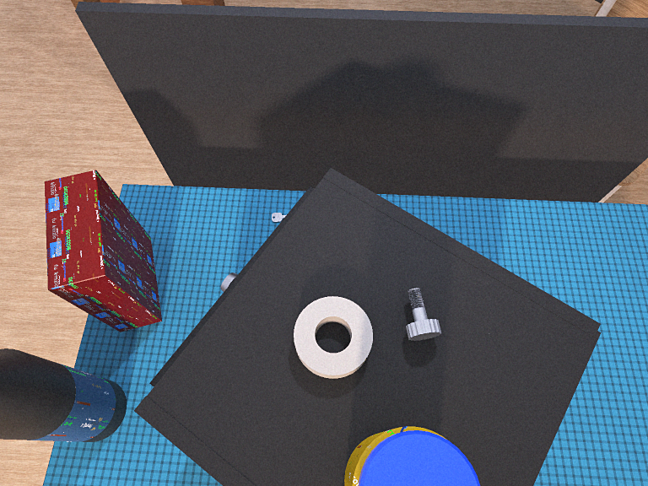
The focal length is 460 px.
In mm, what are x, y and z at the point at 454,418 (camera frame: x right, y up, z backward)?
(109, -147, -386)

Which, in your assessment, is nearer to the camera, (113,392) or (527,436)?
(527,436)

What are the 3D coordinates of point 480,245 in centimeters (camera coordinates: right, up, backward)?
(26.9, -0.5, -78.8)

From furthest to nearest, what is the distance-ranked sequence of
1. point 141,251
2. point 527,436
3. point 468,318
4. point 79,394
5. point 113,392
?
1. point 141,251
2. point 113,392
3. point 79,394
4. point 468,318
5. point 527,436

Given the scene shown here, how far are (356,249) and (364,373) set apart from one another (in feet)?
0.39

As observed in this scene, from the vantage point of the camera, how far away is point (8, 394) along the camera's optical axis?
441 millimetres

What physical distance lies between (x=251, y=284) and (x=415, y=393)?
17.7 centimetres

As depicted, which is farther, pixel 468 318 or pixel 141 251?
pixel 141 251

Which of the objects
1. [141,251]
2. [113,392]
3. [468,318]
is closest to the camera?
[468,318]

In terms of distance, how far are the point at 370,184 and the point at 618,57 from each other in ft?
1.74

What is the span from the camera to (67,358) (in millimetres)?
1582

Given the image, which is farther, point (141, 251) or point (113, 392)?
point (141, 251)

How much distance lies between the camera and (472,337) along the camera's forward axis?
41.4cm

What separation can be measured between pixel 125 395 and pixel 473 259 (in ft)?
1.80

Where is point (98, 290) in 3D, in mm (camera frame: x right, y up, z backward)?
(-282, -60, -570)

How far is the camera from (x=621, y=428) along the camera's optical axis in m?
0.67

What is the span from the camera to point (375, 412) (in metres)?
0.39

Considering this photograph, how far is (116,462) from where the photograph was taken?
64.9cm

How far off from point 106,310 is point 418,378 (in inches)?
17.74

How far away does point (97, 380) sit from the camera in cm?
61.8

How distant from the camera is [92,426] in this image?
594 mm

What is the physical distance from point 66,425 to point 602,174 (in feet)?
3.59

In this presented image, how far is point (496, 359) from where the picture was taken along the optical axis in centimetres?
40.6
